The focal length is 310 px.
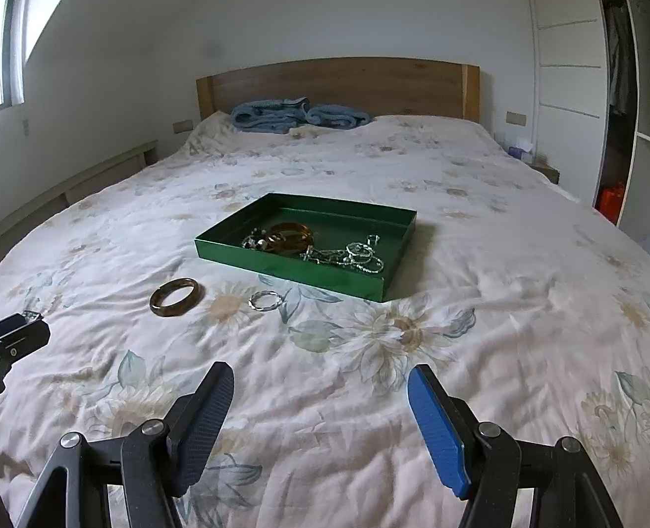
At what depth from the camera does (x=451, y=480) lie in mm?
60

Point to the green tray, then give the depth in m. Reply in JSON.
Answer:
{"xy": [379, 290], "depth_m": 0.345}

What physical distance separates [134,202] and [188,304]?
68.0cm

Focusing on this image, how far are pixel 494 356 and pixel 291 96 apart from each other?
6.281 feet

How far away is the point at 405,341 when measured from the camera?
0.29 metres

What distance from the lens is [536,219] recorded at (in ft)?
1.78

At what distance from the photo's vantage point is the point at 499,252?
42.4 cm

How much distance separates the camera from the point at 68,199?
123.0cm

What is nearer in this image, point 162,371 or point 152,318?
point 162,371

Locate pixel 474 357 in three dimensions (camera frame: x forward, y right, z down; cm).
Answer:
(26.0, 14.5, 8.8)

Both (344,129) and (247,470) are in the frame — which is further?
(344,129)

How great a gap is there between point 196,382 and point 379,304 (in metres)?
0.21

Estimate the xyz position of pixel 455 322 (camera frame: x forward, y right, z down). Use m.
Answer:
(0.305, 0.141, 0.061)

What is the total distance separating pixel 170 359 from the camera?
284 millimetres

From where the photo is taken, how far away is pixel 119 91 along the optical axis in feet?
4.83

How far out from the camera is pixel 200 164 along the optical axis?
3.907 feet

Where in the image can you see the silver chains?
(349,258)

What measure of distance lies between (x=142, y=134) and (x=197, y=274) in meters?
2.07

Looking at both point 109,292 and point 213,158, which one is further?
point 213,158
